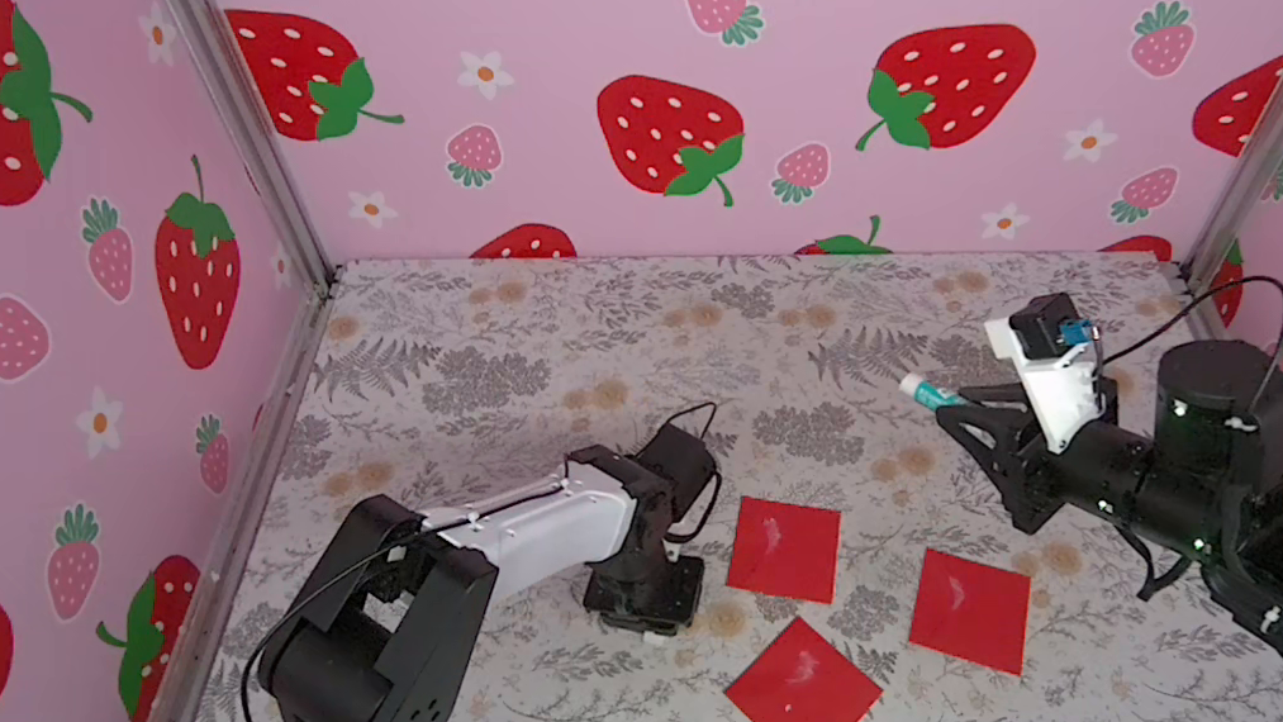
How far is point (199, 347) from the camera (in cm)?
100.1
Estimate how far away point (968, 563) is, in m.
0.967
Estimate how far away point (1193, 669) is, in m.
0.897
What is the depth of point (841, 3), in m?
0.989
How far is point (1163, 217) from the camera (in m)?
1.214
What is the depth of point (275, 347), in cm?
119.7
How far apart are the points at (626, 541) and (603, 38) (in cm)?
59.1
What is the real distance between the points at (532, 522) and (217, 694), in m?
0.518
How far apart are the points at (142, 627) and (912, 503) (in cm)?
79.0
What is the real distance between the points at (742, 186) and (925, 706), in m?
0.649
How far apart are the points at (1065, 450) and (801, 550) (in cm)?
45.4
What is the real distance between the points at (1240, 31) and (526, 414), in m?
0.913
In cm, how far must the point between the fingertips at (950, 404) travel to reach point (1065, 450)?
10.8
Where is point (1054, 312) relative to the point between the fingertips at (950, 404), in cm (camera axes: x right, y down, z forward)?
3.1, -6.1, -11.9
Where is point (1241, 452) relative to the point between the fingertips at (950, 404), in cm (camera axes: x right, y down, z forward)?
9.7, 1.4, -19.7
